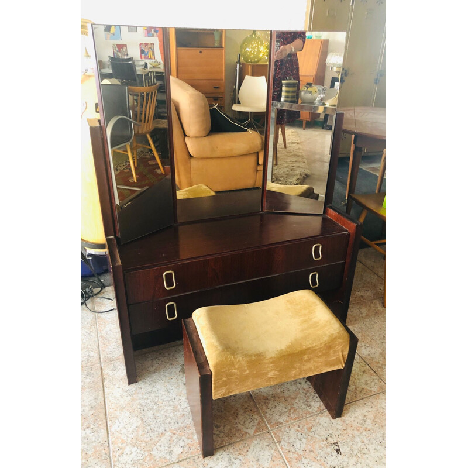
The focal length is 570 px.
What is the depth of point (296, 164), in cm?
219.2
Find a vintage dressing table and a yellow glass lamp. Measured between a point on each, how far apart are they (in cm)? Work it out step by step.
Vintage dressing table: pixel (217, 244), depth ≈ 205.0 cm
Yellow glass lamp: pixel (86, 159), depth ≈ 230.3 cm
Offset in the image plane ≈ 62.9 cm
Depth offset = 230.3 − 205.0 = 25.3 cm
Straight-line distance = √(offset in the image plane² + depth offset²) = √(62.9² + 25.3²) = 67.8 cm
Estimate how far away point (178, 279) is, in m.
1.966
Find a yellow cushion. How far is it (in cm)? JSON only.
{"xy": [270, 341], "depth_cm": 177.1}
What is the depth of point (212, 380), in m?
1.697
